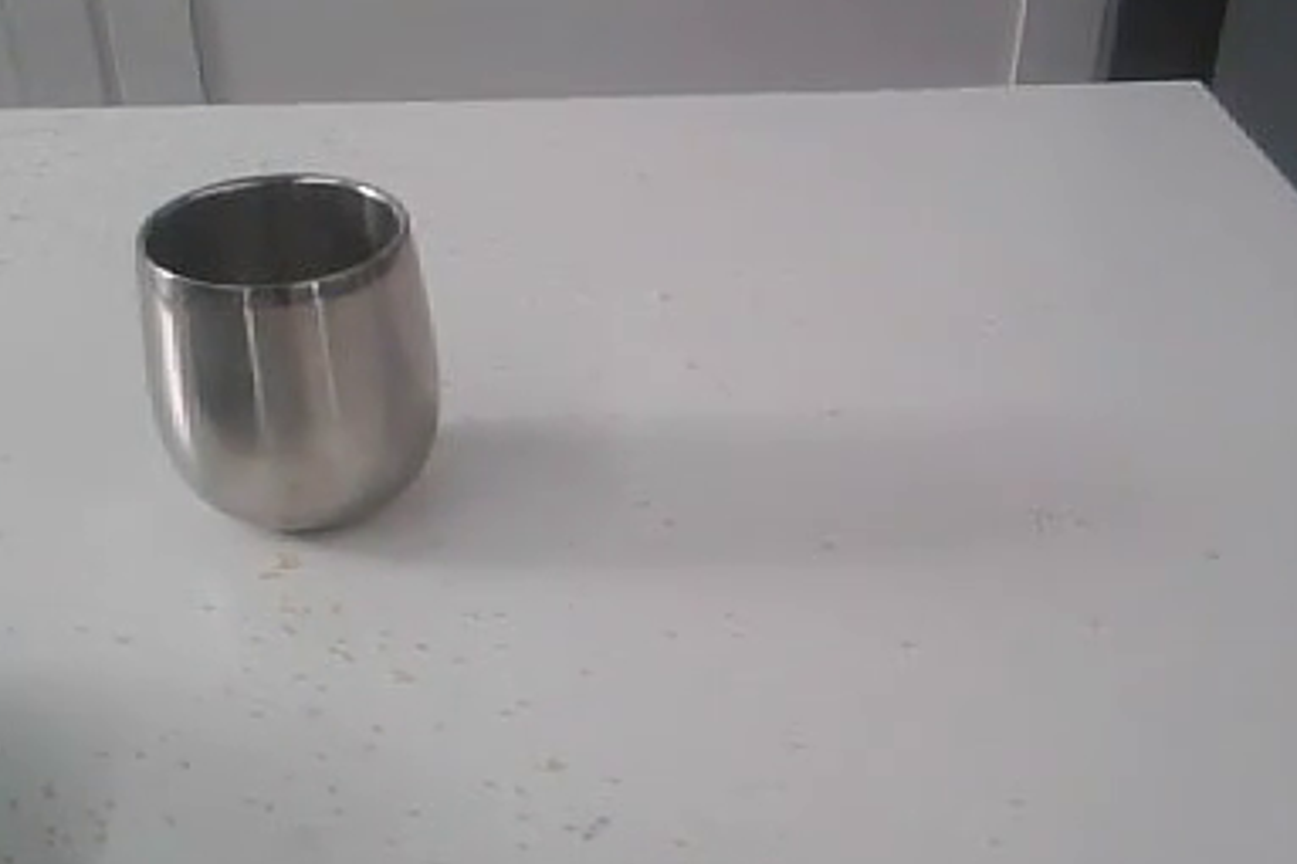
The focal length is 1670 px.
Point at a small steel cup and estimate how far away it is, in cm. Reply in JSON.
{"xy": [289, 330], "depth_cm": 40.0}
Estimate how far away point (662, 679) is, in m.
0.395
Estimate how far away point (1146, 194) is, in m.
0.608
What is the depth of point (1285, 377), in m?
0.502
